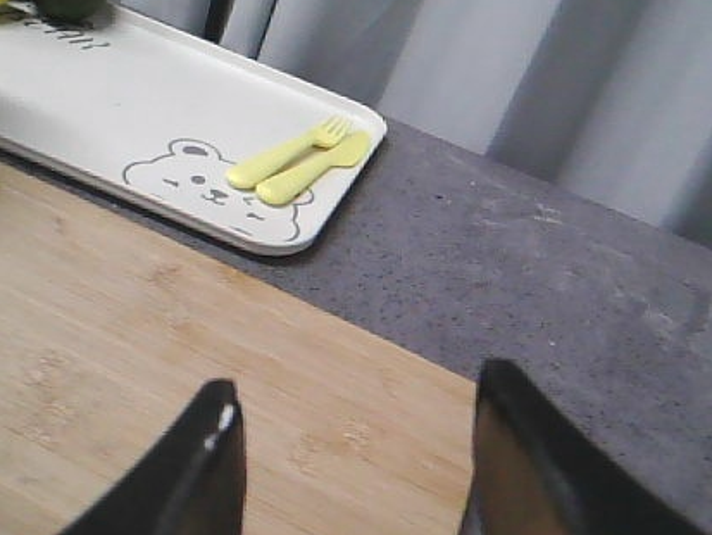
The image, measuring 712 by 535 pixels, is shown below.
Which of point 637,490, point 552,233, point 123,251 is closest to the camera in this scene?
point 637,490

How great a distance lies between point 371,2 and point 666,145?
0.280 m

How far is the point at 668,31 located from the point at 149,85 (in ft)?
1.357

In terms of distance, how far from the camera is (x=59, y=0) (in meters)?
0.645

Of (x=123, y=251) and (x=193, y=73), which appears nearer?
(x=123, y=251)

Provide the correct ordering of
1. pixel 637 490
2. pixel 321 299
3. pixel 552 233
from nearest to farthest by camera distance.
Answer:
pixel 637 490 < pixel 321 299 < pixel 552 233

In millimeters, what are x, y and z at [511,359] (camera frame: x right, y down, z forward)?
(87, 52, 485)

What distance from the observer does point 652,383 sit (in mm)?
510

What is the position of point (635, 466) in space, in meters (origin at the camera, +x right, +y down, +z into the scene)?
(0.141, 0.100, 0.441)

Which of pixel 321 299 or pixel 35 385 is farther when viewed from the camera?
pixel 321 299

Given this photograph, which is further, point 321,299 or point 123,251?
point 321,299

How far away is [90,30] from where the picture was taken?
67.3cm

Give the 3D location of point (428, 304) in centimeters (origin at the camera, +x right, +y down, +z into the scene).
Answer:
(4.3, 2.2, 50.6)

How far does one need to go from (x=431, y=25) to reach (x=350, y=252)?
12.09 inches

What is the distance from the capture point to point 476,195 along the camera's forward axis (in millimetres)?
653

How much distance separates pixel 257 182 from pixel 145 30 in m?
0.245

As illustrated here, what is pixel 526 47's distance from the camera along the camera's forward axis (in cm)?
69.3

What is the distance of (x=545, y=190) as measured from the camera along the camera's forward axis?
2.313 ft

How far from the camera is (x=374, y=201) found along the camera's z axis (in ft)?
1.953

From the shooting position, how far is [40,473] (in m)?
0.305

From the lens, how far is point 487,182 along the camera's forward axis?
681mm

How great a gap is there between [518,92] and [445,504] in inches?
17.61

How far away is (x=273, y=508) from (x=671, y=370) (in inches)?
12.03
